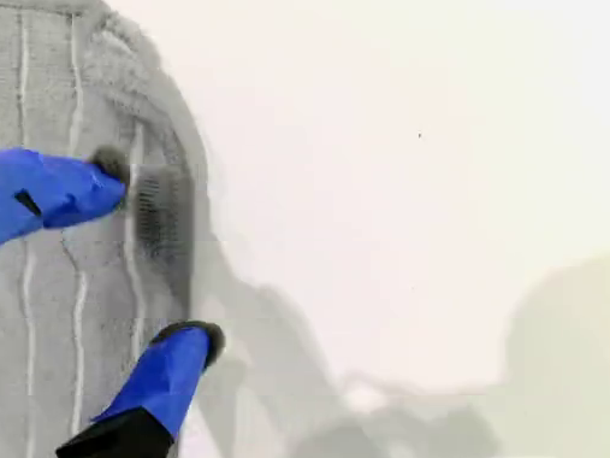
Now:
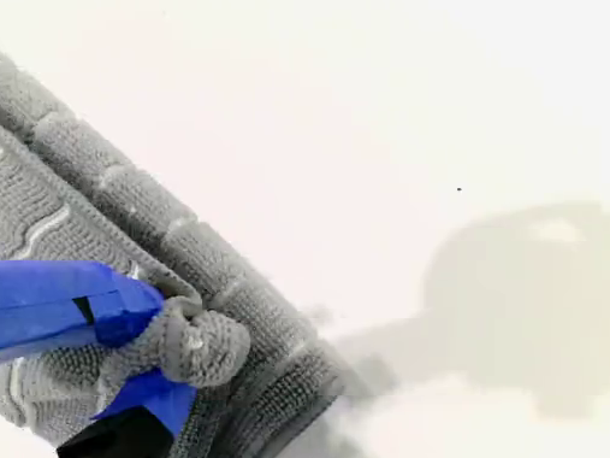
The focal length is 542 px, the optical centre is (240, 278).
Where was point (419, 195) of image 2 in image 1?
out of view
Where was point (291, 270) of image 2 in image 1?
out of view
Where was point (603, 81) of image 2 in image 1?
out of view
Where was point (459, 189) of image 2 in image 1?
out of view
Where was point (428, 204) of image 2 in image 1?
out of view
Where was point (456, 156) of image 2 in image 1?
out of view
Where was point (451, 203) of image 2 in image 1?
out of view
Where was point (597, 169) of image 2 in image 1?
out of view
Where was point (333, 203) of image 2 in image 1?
out of view
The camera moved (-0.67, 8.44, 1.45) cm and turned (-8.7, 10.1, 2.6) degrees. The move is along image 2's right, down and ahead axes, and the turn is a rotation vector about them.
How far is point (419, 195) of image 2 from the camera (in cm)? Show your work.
In image 1: out of view, so can't triangulate
Estimated depth: about 14.7 cm
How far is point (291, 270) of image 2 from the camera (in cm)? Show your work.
In image 1: out of view, so can't triangulate
Estimated depth: about 16.7 cm
